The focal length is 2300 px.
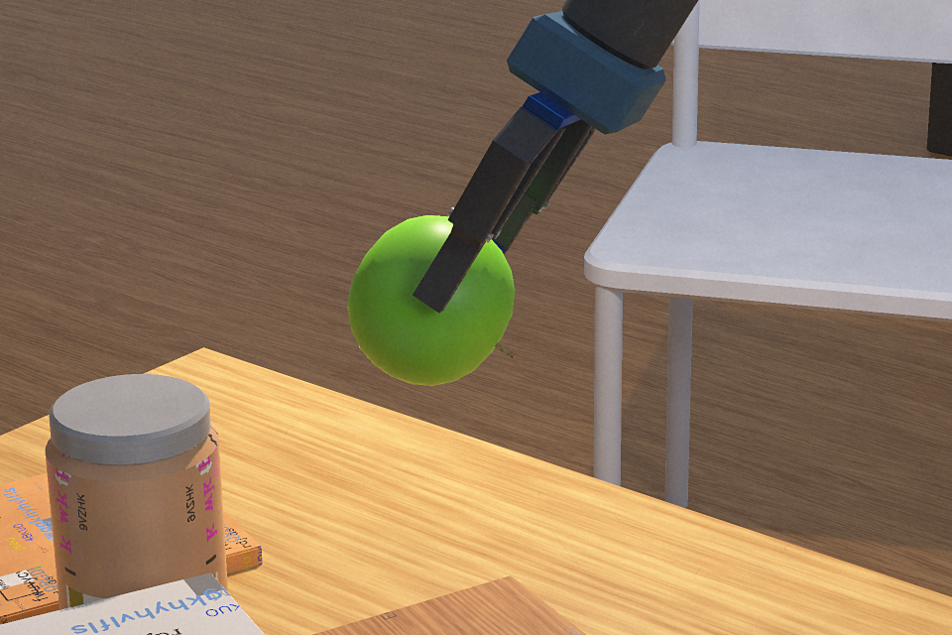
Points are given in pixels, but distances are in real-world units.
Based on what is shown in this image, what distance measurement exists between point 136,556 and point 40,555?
181mm

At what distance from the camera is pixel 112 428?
103.3cm

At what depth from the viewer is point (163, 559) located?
1046 mm

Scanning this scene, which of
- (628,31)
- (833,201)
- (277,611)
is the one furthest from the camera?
(833,201)

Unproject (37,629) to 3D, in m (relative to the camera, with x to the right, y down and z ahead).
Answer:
(-0.186, 0.133, 0.976)

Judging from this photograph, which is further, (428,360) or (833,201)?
(833,201)

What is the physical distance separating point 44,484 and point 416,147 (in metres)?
2.867

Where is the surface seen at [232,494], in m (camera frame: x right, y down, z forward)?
(-0.137, 0.100, 1.294)

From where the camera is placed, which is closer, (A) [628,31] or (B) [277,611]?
(A) [628,31]

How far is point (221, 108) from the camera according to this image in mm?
4357

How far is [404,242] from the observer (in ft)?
3.493

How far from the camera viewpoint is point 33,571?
3.903 feet

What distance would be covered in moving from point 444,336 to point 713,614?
0.221 m

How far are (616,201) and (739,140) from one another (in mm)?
405

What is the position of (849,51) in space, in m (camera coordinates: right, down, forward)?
(0.411, -0.293, 2.531)

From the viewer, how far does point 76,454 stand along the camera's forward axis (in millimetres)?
1033

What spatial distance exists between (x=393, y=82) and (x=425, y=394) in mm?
1503

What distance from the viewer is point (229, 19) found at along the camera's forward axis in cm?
497.1

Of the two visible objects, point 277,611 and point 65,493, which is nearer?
point 65,493

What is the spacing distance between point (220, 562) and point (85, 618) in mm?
105

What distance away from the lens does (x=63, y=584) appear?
1.067 meters

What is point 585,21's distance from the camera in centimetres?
102.9

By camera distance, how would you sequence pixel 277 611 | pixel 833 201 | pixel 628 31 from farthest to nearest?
pixel 833 201
pixel 277 611
pixel 628 31
